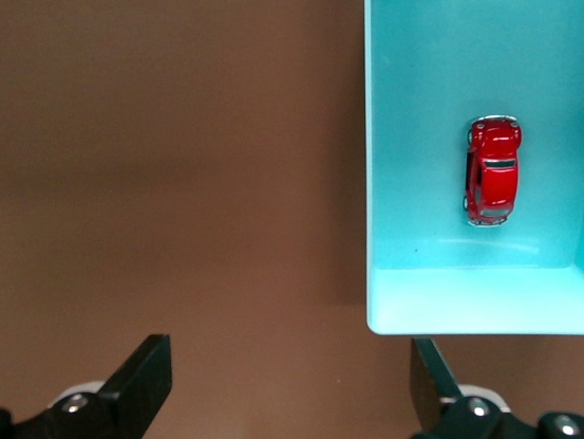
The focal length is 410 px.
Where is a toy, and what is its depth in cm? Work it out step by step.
Location: (493, 169)
Edge pixels: (489, 225), (496, 117)
Apparent span = √((496 − 489)² + (225 − 117)²) = 108 px
Physical span ≈ 11.0 cm
Depth = focal length × physical span ÷ apparent span = 410 × 11.0 ÷ 108 = 41.8 cm
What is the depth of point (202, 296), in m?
0.489
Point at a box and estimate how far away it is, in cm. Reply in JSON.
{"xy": [403, 306], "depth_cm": 40.2}
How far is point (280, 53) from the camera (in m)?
0.388
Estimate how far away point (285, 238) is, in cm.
45.6
